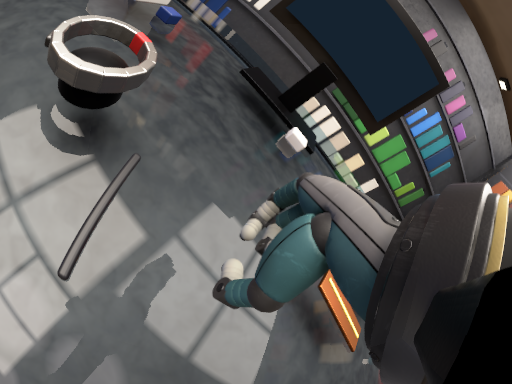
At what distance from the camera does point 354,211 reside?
0.07m

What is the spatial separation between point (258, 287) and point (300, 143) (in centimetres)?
45.2

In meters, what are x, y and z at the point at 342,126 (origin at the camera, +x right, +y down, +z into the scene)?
(0.852, -0.645, 1.945)

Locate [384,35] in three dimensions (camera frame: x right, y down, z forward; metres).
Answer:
(0.326, -0.397, 0.377)

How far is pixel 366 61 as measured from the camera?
0.44 metres

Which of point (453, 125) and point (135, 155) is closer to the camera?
point (135, 155)

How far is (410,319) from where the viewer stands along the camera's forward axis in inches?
1.11

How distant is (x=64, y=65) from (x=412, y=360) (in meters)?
0.25

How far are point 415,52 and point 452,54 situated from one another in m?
1.85

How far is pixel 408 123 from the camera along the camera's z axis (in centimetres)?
167.1

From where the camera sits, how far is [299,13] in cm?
41.5

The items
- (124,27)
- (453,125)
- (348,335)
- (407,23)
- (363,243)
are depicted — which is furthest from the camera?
(453,125)

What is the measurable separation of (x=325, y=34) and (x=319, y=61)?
80mm

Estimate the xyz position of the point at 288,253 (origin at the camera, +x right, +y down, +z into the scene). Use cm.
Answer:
(1.2, 2.3, 7.7)

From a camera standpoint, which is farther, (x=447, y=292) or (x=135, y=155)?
(x=135, y=155)

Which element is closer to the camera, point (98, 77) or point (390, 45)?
point (98, 77)

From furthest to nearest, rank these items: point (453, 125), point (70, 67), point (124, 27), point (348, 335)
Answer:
point (453, 125) > point (348, 335) > point (124, 27) > point (70, 67)

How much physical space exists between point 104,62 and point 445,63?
7.998ft

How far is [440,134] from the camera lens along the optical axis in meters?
1.57

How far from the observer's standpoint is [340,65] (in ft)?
1.53

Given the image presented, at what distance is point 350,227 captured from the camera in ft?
0.21

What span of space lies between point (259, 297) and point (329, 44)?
1.922 ft

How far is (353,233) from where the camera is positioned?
2.45 inches
